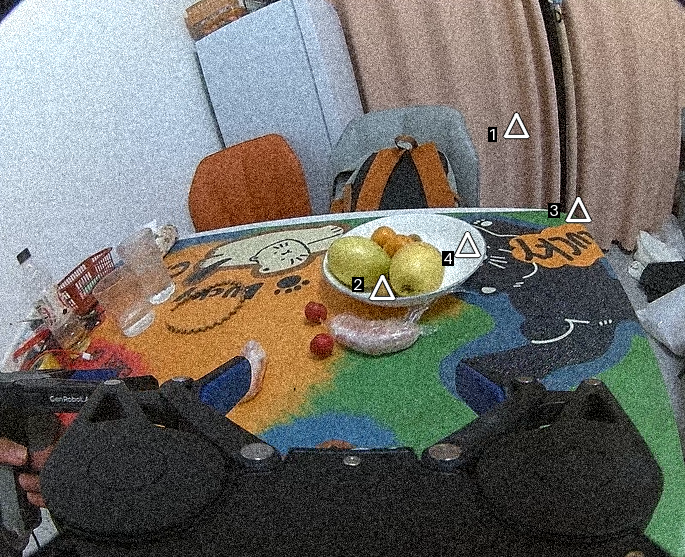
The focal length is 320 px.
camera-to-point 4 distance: 40 centimetres.
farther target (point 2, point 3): Point 3.
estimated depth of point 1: 128 centimetres.
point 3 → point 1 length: 57 centimetres.
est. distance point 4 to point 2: 13 centimetres.
